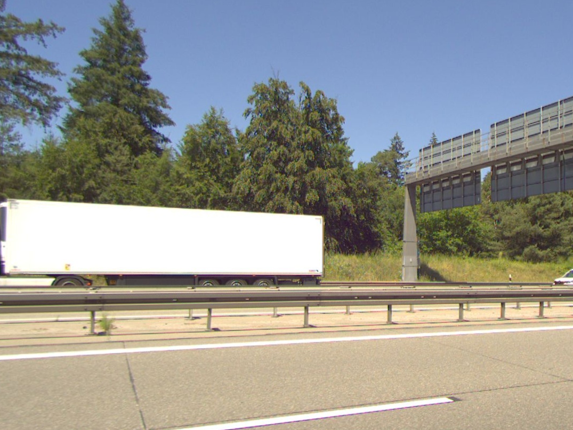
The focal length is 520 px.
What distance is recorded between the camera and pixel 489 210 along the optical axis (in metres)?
68.1

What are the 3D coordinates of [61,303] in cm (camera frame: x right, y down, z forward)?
(-370, 144, 931)

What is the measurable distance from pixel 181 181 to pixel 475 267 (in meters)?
28.7

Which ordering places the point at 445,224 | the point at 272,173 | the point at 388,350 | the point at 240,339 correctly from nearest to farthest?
the point at 388,350, the point at 240,339, the point at 272,173, the point at 445,224

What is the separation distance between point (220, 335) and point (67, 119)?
57.4 m

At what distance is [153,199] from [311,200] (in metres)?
13.9

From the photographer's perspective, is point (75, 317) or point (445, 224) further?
point (445, 224)

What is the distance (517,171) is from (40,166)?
132 ft

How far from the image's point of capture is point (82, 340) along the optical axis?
8.66 meters

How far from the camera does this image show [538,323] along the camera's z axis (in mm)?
11010

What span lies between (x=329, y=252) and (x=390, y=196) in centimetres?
4300

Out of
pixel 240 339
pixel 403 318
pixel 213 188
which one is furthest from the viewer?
pixel 213 188

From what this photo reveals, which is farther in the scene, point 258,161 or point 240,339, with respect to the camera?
point 258,161

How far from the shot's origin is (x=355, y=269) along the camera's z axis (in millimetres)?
36982

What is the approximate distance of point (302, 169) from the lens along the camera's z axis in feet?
155

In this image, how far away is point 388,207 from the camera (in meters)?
68.7

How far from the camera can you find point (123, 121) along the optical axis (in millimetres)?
56306

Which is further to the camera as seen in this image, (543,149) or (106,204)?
(106,204)

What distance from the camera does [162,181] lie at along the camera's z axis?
51.0m

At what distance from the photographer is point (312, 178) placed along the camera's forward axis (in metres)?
48.6

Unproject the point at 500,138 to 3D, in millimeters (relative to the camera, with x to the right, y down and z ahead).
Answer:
(12527, -4371, 29709)

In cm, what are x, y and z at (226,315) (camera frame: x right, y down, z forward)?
(-135, 226, 1242)

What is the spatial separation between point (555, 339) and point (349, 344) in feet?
12.6
